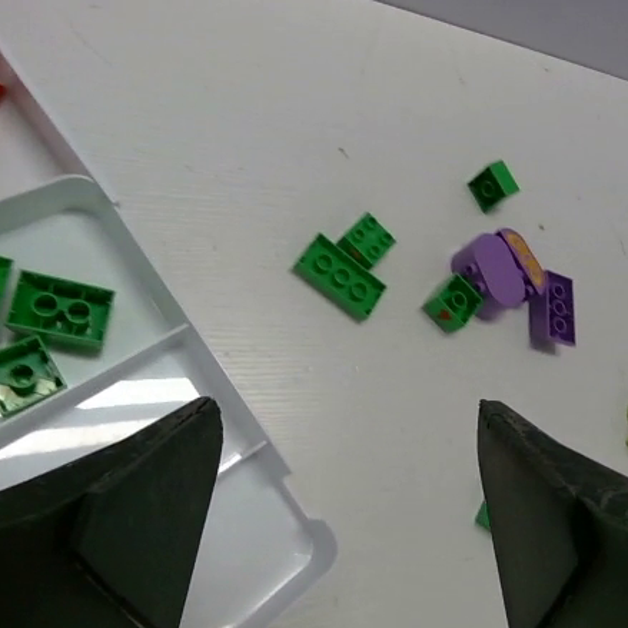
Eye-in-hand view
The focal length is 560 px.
Q1. If x-coordinates increased from the right edge toward the left edge, would the purple brick @ (x=484, y=263) have a lower x-coordinate than the green lego @ (x=325, y=265)?
A1. Yes.

Q2. Is a right pan the correct fix for the purple brick @ (x=484, y=263) being off-centre?
A2. Yes.

